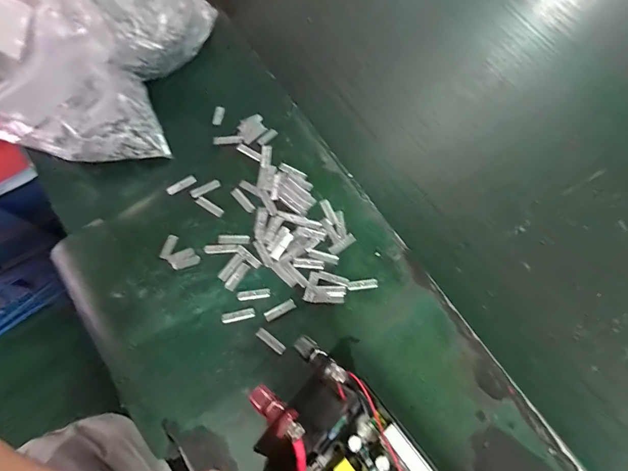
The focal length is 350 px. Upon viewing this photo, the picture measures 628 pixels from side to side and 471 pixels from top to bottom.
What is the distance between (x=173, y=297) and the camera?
0.343 metres

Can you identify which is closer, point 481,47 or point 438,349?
point 438,349

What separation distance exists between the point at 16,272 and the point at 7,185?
0.964ft

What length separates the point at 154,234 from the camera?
1.192 feet

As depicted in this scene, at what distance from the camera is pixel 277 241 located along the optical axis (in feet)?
1.202

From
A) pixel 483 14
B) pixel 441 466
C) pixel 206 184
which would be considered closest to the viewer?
pixel 441 466

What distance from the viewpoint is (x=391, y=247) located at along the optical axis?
1.227 feet

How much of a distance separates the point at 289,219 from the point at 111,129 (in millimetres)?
203

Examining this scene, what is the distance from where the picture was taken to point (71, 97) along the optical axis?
0.332m

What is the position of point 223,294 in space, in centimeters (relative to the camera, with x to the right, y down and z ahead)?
(-8.9, 5.8, 34.5)

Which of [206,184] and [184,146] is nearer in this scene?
[206,184]

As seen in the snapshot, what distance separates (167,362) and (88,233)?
15.7 cm

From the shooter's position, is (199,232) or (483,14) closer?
(199,232)

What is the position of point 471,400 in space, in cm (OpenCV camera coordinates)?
(14.7, 15.5, 32.9)

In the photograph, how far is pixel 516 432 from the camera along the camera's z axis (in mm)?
323

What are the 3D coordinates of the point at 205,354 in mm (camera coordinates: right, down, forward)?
(-102, 112, 330)

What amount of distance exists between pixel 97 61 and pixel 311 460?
400mm

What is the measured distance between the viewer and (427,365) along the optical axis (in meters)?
0.335

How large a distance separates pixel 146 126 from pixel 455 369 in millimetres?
401

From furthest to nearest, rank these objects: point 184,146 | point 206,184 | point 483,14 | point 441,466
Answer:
point 483,14
point 184,146
point 206,184
point 441,466

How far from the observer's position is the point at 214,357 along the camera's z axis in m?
0.331

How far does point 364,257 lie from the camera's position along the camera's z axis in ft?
1.204

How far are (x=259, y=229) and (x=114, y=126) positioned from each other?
0.596 ft
